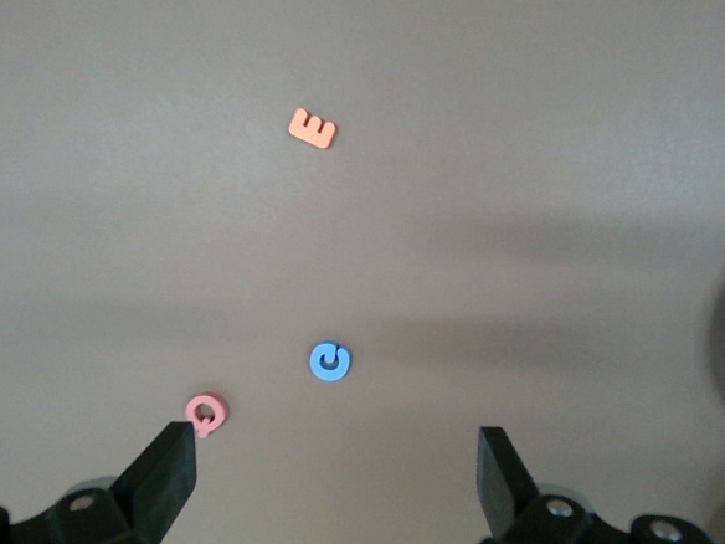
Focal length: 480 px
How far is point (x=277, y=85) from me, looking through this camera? 36.3 centimetres
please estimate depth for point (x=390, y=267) 38.2 centimetres
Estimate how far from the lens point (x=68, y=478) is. 43.3 centimetres
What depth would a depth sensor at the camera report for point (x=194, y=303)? 39.7 centimetres
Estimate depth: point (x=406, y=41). 35.2 centimetres
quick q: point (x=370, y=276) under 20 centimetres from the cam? nope
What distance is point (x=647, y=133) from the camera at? 35.3 centimetres
